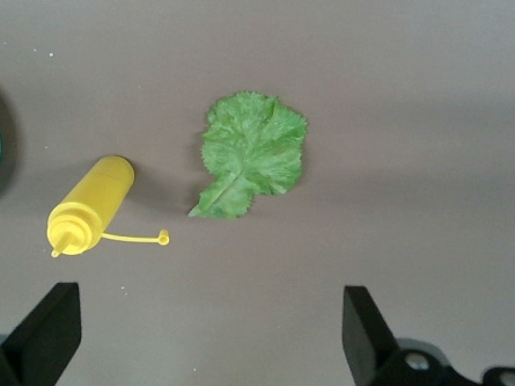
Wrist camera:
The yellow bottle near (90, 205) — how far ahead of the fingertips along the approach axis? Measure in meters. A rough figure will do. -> 0.23
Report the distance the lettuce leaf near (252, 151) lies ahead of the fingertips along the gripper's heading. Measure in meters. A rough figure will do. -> 0.34
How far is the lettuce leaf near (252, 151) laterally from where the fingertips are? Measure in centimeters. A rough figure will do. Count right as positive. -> 2
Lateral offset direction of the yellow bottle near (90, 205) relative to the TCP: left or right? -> left
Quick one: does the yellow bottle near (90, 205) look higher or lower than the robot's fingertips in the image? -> higher
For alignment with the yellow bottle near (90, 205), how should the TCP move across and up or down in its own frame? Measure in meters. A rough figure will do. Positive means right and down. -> -0.12, 0.03
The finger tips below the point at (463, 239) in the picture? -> yes
